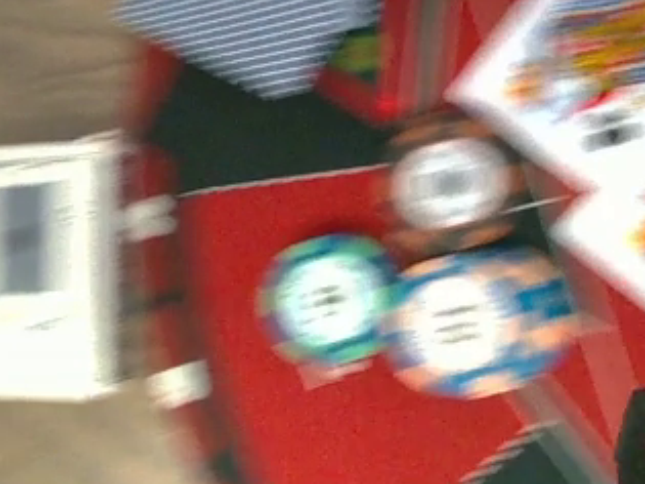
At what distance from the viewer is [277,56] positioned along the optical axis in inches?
10.13

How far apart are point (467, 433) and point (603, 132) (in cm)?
9.9

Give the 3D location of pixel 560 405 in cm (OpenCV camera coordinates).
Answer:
(6.9, 4.7, 24.6)

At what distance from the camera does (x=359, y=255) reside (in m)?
0.254

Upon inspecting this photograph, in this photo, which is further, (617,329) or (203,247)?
(203,247)

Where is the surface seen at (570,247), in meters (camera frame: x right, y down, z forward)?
(0.073, 0.001, 0.246)

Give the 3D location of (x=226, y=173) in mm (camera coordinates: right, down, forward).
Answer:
(-34, -24, 277)

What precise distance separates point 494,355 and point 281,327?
0.217 feet

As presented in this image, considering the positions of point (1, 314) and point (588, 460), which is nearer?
point (588, 460)

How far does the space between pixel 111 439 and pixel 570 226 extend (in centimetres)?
17.3

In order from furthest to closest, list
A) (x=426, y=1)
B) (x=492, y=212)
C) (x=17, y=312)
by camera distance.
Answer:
(x=17, y=312) > (x=426, y=1) > (x=492, y=212)

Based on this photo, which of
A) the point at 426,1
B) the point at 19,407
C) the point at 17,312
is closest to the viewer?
the point at 426,1

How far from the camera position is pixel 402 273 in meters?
0.256

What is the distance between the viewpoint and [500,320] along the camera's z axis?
23.8cm

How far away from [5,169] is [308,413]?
139mm

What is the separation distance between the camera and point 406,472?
25.8cm

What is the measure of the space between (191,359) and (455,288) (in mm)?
96

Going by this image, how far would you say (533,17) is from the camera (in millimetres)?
250

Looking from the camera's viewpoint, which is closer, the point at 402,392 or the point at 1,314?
the point at 402,392

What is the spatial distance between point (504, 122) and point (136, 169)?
13.0 centimetres

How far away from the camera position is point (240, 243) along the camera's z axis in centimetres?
27.5

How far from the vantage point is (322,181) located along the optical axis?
268 millimetres

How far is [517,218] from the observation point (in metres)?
0.250
